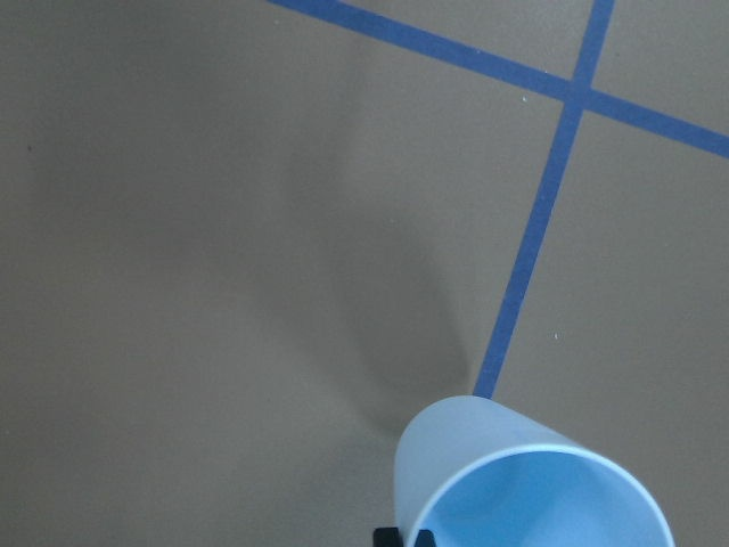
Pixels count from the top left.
Has the spot at pixel (x=699, y=70) got more than 100 mm of space between it and the camera? -> Yes.
Find the depth of the spot at pixel (x=677, y=64). Reply in plain English. -> The spot at pixel (x=677, y=64) sits about 251 mm away.
how far past the spot at pixel (x=433, y=479) is the spot at pixel (x=106, y=381), depth-wise
Reply in plain English. -> It's 74 mm farther away.
